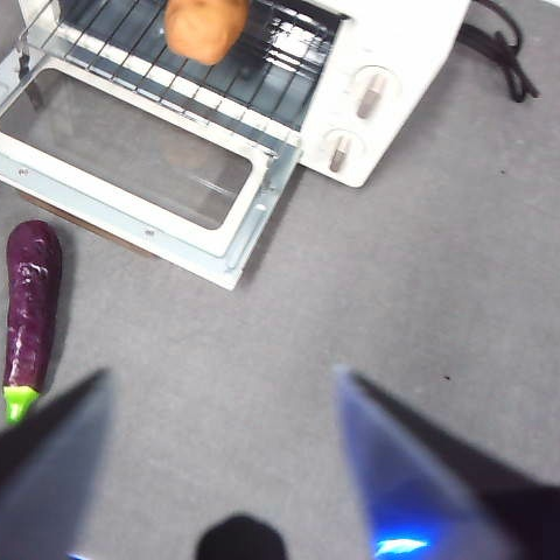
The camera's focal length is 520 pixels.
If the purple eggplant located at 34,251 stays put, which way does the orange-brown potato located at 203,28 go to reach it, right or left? left
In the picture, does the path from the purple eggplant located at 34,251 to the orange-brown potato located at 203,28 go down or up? up
